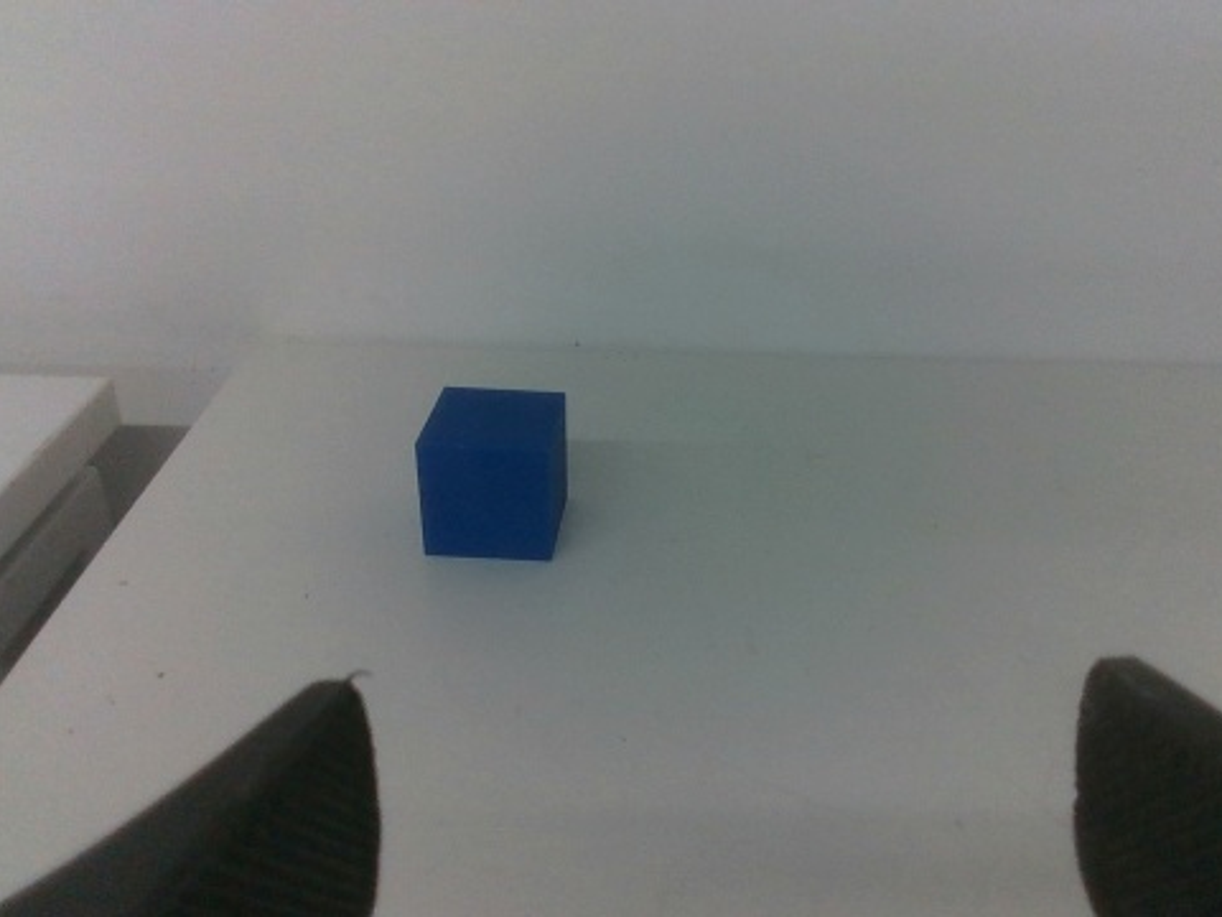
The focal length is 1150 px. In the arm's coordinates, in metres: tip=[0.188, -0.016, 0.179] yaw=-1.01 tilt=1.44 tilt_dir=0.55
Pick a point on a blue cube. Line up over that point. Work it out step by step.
Blue cube: at (492, 444)
Spot straight below the gripper: below the picture
Offset right in the picture ~ -0.067 m
Offset up in the picture ~ 0.294 m
Picture right, in the arm's axes = (cos(yaw), sin(yaw)) = (cos(-1.01), sin(-1.01)) = (0.532, -0.847)
Picture up, in the arm's axes = (-sin(yaw), cos(yaw)) = (0.847, 0.532)
Move = offset right * picture right + offset up * picture up = -0.067 * (0.532, -0.847) + 0.294 * (0.847, 0.532) = (0.213, 0.213) m
New position = tip + move = (0.188, -0.016) + (0.213, 0.213) = (0.401, 0.197) m
Length of the move = sqrt(0.213**2 + 0.213**2) = 0.301 m
Lined up to begin with (within 0.02 m)? 0.301 >= 0.02, so no
